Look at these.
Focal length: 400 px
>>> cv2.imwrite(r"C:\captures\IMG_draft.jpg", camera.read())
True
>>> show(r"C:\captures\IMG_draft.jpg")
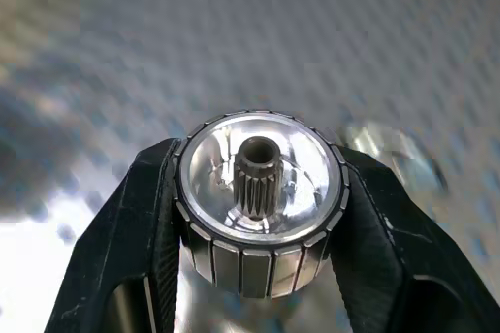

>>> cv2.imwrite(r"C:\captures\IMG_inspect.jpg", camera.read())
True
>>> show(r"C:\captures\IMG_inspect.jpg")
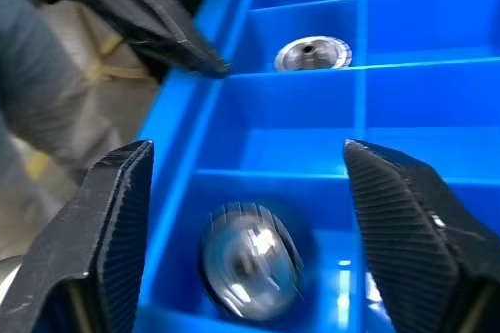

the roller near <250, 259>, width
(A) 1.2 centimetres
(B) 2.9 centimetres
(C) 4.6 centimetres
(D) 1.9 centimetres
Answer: B
